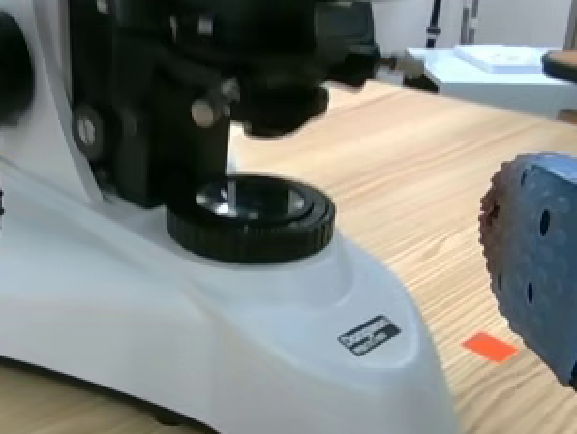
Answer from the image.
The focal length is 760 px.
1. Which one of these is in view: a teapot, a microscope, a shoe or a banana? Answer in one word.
Microscope
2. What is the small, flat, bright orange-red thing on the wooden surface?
A piece of coloured tape or paper
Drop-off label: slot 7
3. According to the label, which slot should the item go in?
The item should go in slot 7.
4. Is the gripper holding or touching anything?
No, the gripper doesn't appear to be holding or touching anything.
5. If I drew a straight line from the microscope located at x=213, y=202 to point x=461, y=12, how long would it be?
Approximately 90.4 inches.
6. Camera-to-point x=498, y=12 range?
Approximately 102.3 inches.
